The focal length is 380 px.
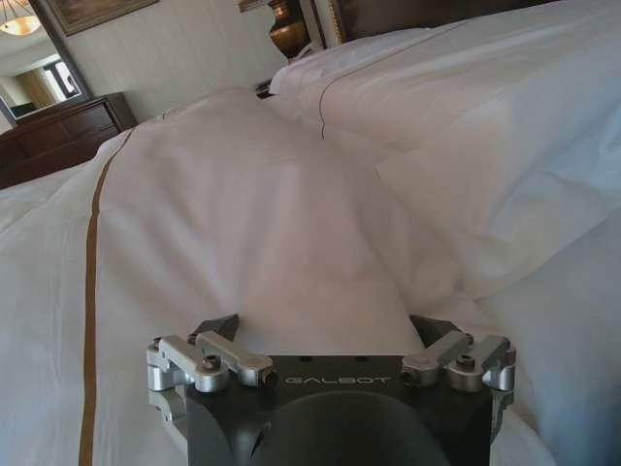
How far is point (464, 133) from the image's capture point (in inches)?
12.00

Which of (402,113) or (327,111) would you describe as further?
(327,111)

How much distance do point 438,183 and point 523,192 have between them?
2.67 inches

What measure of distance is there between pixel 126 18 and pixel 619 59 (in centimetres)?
364.5

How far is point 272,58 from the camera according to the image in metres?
3.37

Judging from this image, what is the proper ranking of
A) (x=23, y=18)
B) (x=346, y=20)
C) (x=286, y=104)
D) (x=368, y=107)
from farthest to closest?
(x=23, y=18)
(x=346, y=20)
(x=286, y=104)
(x=368, y=107)

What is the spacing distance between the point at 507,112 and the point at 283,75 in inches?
53.47

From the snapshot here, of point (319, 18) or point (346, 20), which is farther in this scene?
point (319, 18)

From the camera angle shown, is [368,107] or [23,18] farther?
[23,18]

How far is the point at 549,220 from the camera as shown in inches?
10.27

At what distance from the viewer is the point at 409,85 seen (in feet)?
1.37

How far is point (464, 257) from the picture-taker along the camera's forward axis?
27.0 centimetres

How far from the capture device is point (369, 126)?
1.612 feet

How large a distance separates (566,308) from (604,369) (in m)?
0.04

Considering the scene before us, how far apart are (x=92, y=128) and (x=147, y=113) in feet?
1.87

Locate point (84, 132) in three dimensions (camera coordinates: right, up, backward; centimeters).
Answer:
(-169.7, 79.4, -290.3)

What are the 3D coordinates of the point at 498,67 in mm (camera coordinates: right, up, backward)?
(174, 152, -339)

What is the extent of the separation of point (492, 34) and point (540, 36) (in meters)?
0.14

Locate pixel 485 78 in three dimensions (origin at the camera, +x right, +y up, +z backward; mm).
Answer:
(157, 136, -326)

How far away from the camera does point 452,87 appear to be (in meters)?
0.35

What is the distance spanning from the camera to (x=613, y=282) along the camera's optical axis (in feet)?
0.73

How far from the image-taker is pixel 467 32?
581mm

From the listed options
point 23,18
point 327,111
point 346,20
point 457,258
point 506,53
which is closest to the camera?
point 457,258
